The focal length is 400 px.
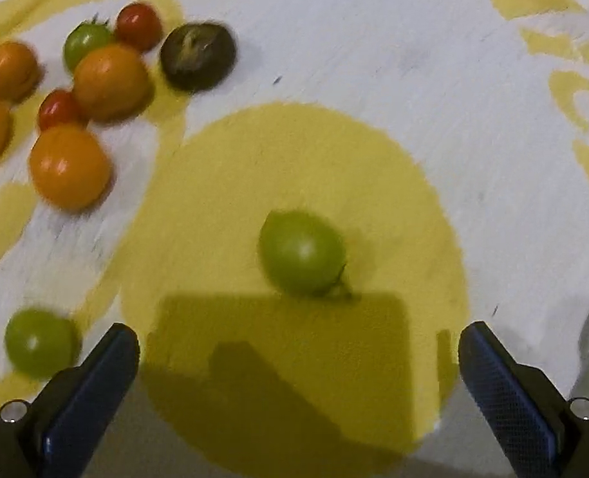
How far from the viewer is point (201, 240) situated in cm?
15.4

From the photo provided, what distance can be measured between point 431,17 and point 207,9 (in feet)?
0.426

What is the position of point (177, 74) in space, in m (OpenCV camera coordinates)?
(-0.055, -0.077, 0.169)

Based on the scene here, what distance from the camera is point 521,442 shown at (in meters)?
0.069

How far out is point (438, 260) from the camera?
0.464ft

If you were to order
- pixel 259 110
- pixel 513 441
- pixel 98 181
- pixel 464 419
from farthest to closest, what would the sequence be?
pixel 259 110
pixel 98 181
pixel 464 419
pixel 513 441

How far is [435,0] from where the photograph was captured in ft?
0.619

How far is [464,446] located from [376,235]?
86 millimetres

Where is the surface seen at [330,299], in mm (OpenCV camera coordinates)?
(13, 22, 141)

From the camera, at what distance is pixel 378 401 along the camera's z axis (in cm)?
12.7

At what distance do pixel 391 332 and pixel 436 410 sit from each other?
33mm

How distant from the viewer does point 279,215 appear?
13.5cm

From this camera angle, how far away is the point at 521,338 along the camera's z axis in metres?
0.127

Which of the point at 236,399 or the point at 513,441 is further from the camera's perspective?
the point at 236,399

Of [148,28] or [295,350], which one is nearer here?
[295,350]

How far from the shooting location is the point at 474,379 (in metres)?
0.099

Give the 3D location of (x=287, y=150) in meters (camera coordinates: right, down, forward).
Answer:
(-0.003, -0.037, 0.165)

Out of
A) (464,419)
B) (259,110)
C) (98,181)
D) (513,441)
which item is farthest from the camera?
(259,110)

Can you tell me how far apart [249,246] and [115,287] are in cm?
5.8

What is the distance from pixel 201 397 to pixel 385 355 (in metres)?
0.067

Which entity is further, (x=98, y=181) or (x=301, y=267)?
(x=98, y=181)

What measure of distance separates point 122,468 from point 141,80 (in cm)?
16.8

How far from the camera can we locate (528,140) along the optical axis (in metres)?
0.155
